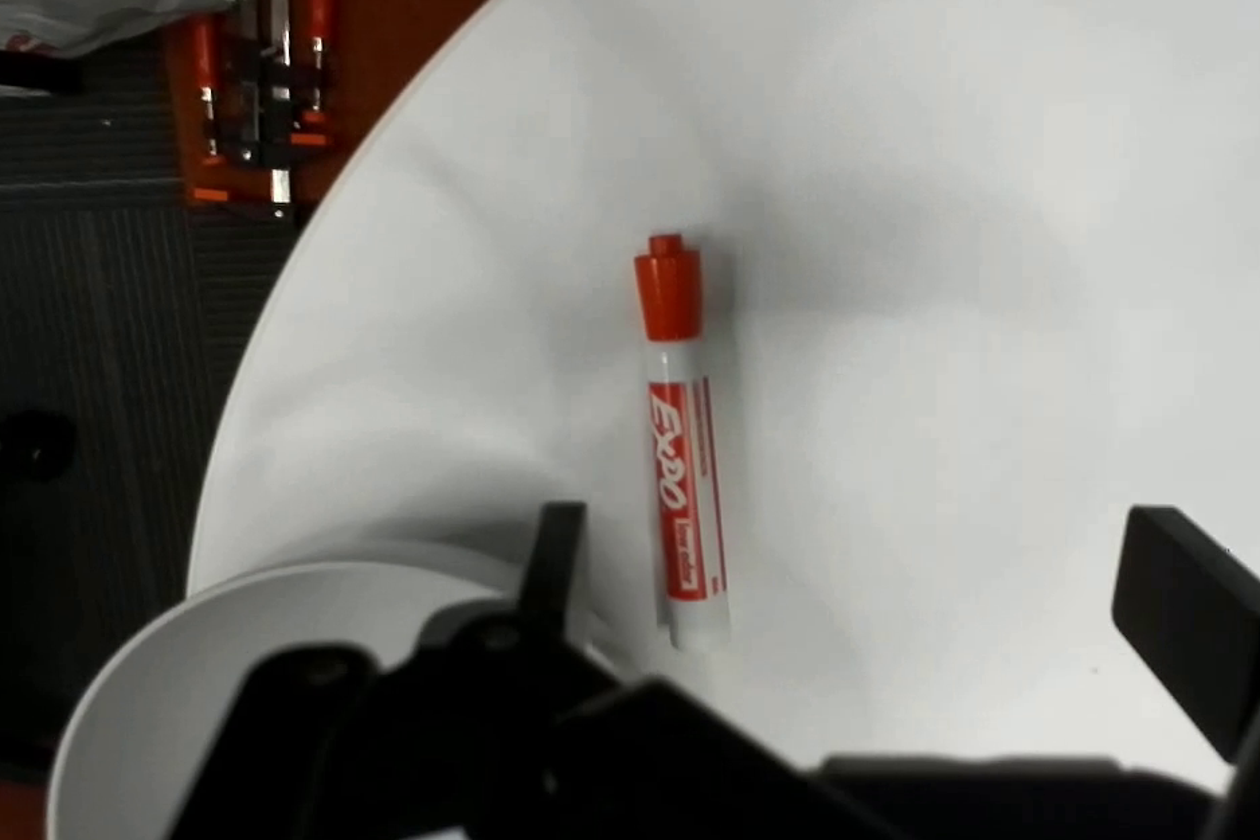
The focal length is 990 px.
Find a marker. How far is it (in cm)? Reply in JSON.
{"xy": [672, 281], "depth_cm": 26.6}
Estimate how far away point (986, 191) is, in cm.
26.8
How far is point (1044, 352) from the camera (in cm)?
27.9
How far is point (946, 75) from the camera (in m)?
0.261
